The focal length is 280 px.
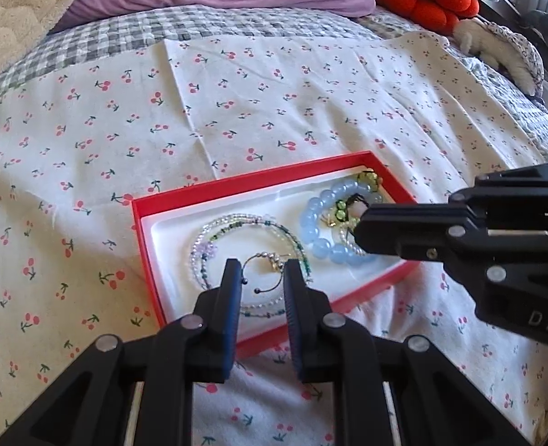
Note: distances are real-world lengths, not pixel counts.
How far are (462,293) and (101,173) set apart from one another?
1.076 feet

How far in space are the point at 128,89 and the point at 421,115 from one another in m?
0.374

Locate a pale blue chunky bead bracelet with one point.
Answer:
(313, 227)

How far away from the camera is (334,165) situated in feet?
0.649

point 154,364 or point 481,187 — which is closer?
point 154,364

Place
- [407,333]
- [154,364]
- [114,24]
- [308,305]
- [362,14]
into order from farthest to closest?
[362,14] → [114,24] → [407,333] → [308,305] → [154,364]

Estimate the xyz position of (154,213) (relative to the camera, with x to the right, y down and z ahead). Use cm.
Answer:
(-6.9, -0.5, 15.1)

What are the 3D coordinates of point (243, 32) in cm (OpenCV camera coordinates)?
(-4.1, -26.9, 33.0)

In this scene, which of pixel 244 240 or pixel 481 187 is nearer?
pixel 481 187

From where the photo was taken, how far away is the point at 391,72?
0.384 m

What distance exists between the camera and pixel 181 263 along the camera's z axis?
0.474 feet

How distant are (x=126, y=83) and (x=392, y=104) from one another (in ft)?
1.090

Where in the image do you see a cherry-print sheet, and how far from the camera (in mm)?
(46,167), 183 mm

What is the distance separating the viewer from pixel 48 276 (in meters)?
0.149

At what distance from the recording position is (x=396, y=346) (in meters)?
0.072

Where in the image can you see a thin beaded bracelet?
(223,230)

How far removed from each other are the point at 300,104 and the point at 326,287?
8.76 inches

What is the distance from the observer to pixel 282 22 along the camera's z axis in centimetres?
38.0

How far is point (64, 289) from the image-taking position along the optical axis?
0.147m

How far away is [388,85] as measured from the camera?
36.4 cm

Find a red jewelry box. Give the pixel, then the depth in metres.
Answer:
(273, 203), 0.181 metres
